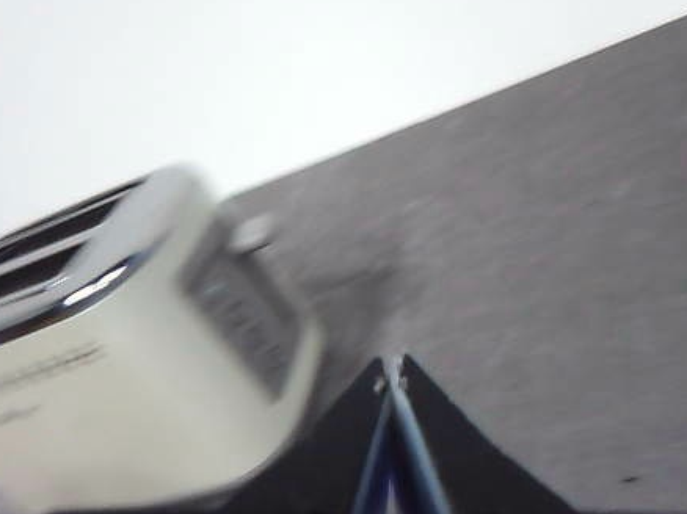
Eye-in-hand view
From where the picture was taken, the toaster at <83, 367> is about 40.0 centimeters away.
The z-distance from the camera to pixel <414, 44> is 75.6 centimeters.
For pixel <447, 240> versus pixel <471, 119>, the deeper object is pixel <471, 119>.
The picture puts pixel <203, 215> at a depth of 43.6 centimeters.
